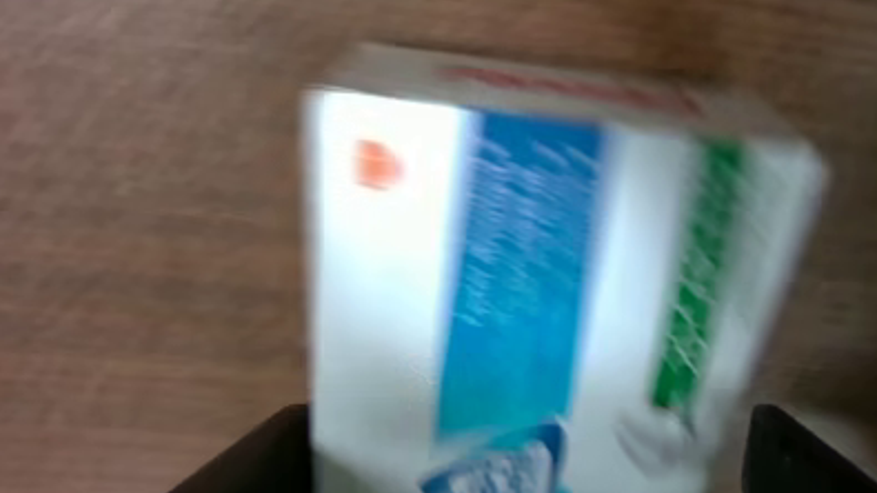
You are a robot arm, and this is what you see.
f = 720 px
<question>Please give the horizontal and the vertical move that line up the jaws with the white Panadol box at (565, 214).
A. right by 0.3cm / up by 4.0cm
B. right by 0.3cm / down by 4.0cm</question>
<answer>A</answer>
